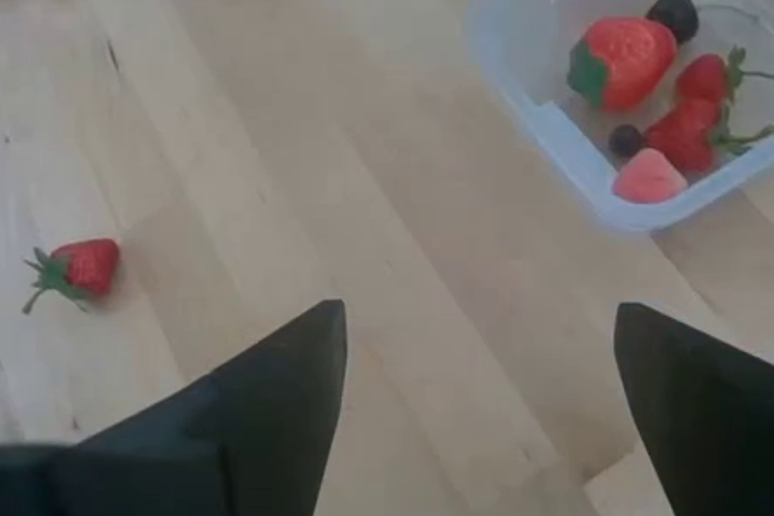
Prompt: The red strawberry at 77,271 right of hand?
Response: no

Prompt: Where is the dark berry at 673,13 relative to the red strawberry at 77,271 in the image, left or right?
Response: right

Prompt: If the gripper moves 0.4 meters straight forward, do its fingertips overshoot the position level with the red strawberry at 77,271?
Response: yes

